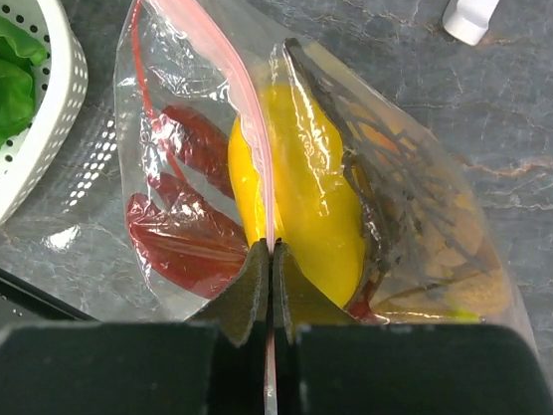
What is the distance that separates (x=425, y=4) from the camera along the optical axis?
0.997 feet

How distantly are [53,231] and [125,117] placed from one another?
0.11m

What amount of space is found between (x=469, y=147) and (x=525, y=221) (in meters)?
0.08

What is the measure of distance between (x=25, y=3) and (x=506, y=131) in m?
0.39

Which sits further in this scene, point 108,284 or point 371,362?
point 108,284

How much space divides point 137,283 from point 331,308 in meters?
0.28

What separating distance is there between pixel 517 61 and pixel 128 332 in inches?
14.72

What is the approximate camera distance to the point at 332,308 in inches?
3.44

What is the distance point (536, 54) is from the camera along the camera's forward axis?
1.027 feet

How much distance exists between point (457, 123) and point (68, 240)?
1.112 ft

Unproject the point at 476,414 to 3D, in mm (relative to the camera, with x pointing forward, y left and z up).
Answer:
(30, -16, -16)

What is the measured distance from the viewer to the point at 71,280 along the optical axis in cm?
33.0

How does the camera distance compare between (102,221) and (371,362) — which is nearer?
(371,362)

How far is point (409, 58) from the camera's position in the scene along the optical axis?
0.31 metres

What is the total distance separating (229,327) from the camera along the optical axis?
0.07 m

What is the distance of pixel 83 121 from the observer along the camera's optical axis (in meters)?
0.31

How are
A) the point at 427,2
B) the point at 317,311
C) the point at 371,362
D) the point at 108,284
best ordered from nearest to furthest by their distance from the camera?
the point at 371,362 → the point at 317,311 → the point at 427,2 → the point at 108,284

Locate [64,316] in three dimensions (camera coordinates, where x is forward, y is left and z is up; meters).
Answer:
(0.340, 0.185, -0.096)

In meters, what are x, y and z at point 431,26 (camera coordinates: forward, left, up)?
(0.307, -0.124, 0.145)

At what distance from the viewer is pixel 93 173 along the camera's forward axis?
12.45 inches

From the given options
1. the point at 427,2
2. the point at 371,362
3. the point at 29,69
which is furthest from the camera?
the point at 427,2

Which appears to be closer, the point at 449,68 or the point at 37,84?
the point at 37,84

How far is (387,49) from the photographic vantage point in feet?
1.01
